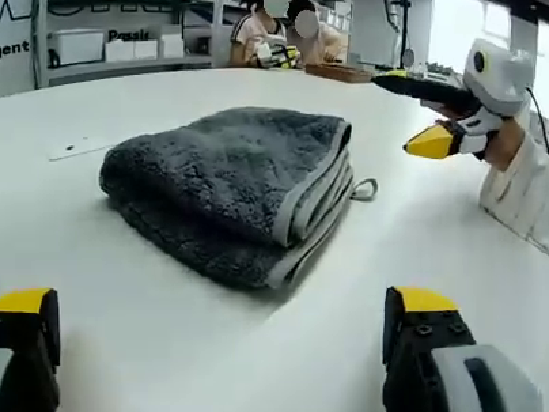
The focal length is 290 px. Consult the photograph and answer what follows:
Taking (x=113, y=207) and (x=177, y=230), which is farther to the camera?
(x=113, y=207)

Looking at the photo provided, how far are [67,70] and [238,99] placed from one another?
1665 millimetres

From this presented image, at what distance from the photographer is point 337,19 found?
150.63 inches

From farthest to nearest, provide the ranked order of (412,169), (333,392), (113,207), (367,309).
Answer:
(412,169) → (113,207) → (367,309) → (333,392)

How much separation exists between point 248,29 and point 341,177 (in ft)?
4.756

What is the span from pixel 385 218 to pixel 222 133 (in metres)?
0.167

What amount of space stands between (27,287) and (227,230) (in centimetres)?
13.2

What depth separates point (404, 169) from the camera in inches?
14.50

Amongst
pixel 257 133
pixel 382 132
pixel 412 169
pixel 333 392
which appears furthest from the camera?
pixel 382 132

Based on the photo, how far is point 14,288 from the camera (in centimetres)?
11.5

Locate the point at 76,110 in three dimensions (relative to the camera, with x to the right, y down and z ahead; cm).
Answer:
(-37.0, -17.4, 42.8)

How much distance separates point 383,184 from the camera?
1.043ft

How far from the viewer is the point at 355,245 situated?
0.217 metres

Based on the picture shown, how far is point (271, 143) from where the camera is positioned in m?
0.242

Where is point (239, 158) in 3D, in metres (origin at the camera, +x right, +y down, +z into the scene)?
(-0.024, -0.033, 0.196)

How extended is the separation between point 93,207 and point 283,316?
0.564ft

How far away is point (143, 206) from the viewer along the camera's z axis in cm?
18.7

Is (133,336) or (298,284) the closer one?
(133,336)

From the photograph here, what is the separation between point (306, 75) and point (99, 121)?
1080 mm

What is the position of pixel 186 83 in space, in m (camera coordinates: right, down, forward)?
(-0.242, -0.346, 0.735)

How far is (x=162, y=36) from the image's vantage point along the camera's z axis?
2.072 meters

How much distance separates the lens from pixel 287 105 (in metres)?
0.603

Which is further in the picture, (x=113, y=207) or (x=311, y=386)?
(x=113, y=207)
